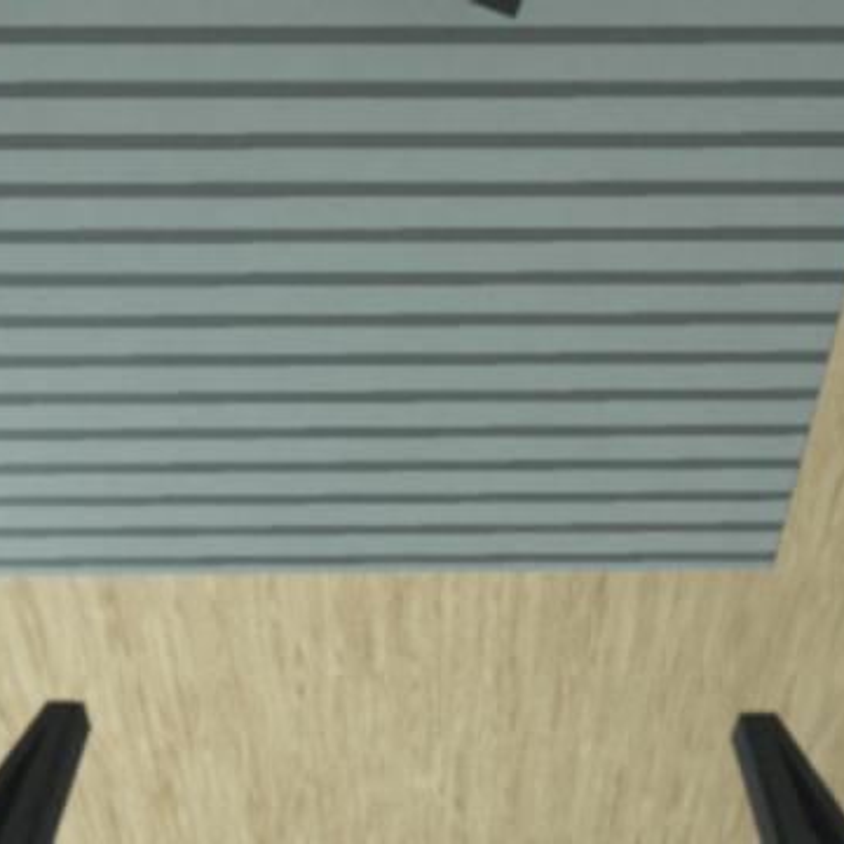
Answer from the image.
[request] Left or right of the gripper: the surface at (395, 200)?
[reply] left
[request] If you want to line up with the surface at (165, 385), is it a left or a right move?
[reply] left
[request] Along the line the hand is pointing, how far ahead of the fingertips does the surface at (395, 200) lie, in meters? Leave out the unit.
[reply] 0.345
